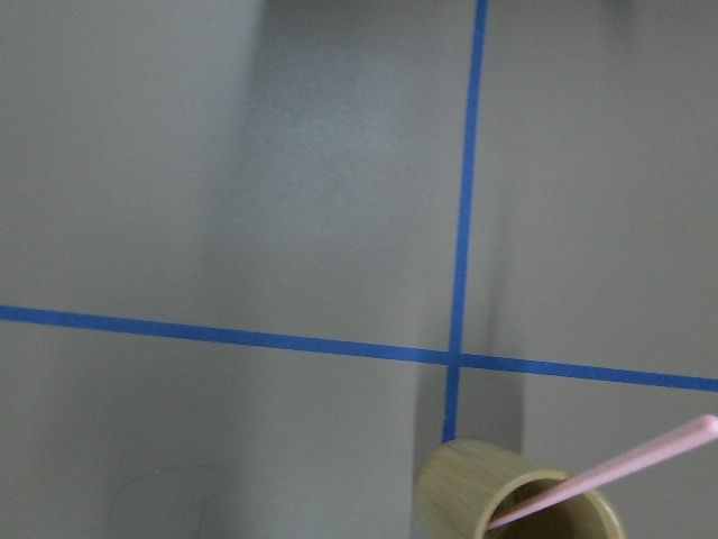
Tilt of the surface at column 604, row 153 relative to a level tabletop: 0 deg
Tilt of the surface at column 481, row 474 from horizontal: 89 deg
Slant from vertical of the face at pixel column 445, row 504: 1 deg
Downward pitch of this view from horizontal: 77 deg
